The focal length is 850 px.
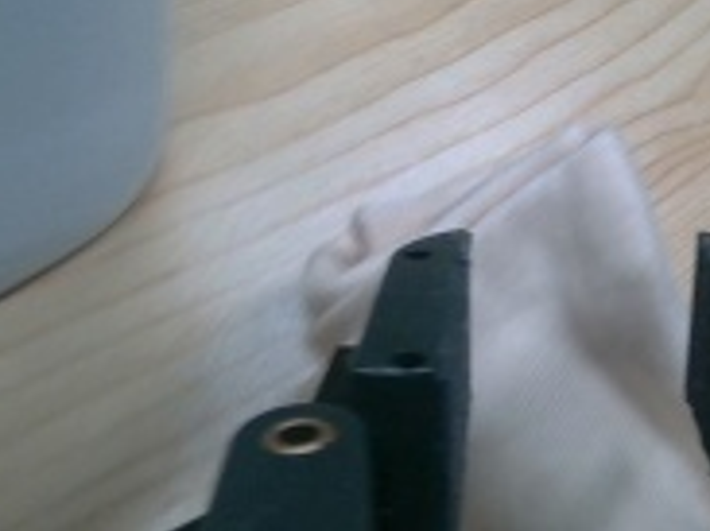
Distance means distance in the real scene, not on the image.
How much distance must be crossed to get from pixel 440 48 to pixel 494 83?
15mm

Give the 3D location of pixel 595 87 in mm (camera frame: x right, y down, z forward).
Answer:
(56, -41, 188)

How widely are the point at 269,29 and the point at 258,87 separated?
17 millimetres

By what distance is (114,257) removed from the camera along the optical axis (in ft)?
0.495

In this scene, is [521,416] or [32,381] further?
[32,381]

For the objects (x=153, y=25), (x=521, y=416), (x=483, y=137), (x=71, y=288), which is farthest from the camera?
(x=483, y=137)

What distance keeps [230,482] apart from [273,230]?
0.095 metres

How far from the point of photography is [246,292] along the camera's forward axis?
150mm

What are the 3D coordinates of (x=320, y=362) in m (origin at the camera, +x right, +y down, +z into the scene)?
(-0.005, 0.016, 0.144)

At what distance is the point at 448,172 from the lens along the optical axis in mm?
170

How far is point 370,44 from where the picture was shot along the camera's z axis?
18.6cm

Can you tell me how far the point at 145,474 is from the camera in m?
0.133

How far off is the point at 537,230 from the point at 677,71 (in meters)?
0.101

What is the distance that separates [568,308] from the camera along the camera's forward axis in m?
0.114

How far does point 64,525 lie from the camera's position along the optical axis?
0.420 ft

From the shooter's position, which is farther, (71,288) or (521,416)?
(71,288)

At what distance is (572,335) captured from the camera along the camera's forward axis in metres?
0.112
